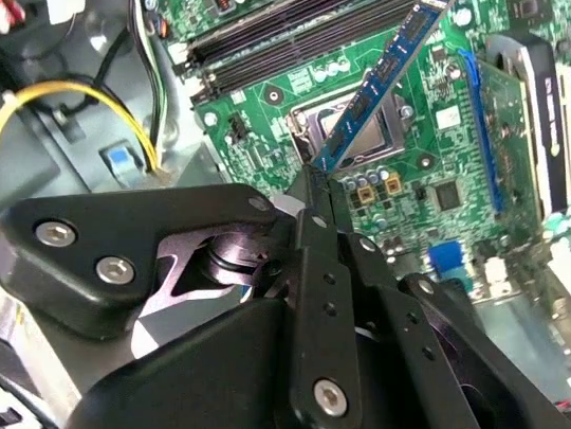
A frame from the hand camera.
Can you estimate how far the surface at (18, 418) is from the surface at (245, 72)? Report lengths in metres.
0.214
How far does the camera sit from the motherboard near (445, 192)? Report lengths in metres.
0.281
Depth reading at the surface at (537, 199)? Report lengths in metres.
0.203
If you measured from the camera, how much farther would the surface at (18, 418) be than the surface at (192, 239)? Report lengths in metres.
0.091
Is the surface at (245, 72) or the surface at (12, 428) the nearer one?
surface at (12, 428)
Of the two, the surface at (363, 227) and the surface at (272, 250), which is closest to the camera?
surface at (272, 250)
